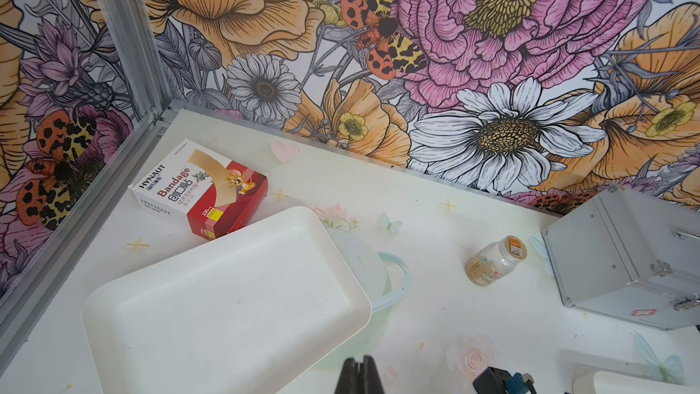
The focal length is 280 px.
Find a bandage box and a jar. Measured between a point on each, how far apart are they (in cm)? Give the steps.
Bandage box: pixel (203, 191), depth ≈ 37.5 cm
Jar: pixel (497, 259), depth ≈ 43.3 cm
Offset in the image plane ≈ 43.6 cm
Depth offset = 43.3 - 37.5 = 5.8 cm
Distance = √(offset in the image plane² + depth offset²) = √(43.6² + 5.8²) = 44.0 cm
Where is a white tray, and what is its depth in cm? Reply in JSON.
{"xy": [209, 327], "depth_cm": 33.3}
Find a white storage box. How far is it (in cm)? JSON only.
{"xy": [648, 263], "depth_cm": 40.6}
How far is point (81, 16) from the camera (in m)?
0.350
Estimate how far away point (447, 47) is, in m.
0.416
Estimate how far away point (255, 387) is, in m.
0.315
